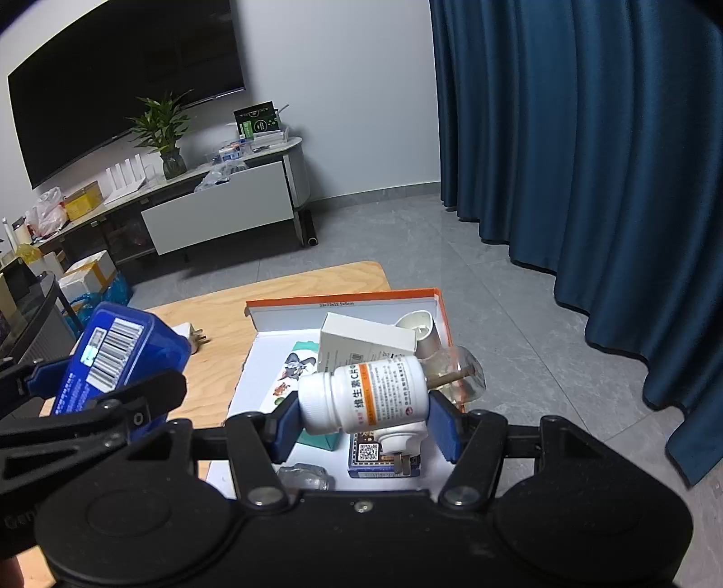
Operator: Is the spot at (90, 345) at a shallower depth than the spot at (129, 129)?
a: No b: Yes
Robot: b
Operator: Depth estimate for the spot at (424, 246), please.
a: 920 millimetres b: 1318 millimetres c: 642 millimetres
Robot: b
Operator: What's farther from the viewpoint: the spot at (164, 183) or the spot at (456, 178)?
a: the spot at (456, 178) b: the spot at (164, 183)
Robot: a
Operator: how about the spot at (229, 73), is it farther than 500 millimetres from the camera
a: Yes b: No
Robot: a
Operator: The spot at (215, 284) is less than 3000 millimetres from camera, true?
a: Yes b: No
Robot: a
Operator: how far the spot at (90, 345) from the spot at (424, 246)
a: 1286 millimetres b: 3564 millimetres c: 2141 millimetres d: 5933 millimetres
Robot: a
